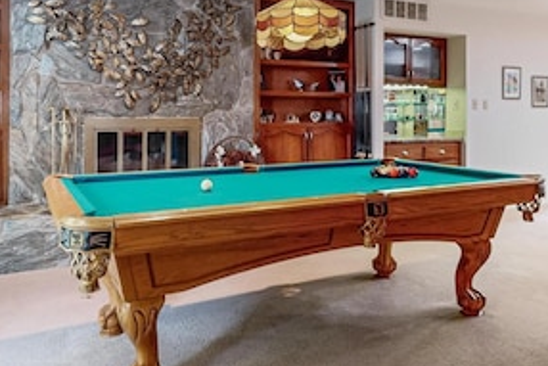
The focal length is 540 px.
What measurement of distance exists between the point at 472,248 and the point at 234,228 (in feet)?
5.33

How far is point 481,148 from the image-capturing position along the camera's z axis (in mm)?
6684

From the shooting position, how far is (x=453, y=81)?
664cm

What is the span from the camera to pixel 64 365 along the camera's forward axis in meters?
2.69

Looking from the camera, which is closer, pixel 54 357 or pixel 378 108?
pixel 54 357

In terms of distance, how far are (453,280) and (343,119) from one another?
2996mm

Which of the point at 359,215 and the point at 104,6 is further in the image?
the point at 104,6

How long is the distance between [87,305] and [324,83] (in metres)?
3.97

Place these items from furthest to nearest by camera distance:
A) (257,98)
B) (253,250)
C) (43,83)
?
(257,98)
(43,83)
(253,250)

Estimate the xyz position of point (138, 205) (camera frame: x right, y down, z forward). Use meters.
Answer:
(-0.61, 0.09, 2.52)

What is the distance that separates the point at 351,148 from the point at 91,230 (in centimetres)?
479

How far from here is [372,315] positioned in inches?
127

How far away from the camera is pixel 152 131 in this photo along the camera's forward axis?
5.25 metres

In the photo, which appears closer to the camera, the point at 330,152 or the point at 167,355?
the point at 167,355

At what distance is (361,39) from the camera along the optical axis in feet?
19.9

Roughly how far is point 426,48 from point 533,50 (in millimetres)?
1492

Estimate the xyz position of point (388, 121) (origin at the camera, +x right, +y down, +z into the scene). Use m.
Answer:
(1.45, -0.80, 6.73)

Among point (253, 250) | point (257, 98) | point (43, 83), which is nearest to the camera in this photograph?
point (253, 250)

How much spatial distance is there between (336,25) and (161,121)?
106 inches

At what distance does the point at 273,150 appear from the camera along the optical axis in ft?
19.7

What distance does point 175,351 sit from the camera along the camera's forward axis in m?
2.82

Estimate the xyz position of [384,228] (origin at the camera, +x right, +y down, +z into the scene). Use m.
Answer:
(0.53, 0.21, 2.63)

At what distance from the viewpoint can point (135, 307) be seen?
7.48 ft
